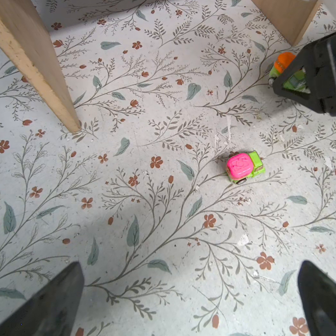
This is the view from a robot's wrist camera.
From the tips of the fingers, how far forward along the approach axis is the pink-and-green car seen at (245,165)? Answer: Roughly 6.1 inches
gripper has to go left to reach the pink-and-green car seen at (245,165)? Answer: No
